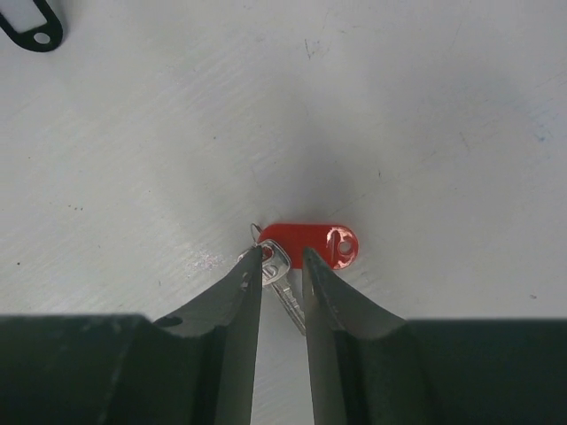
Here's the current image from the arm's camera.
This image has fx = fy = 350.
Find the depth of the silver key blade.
172 millimetres
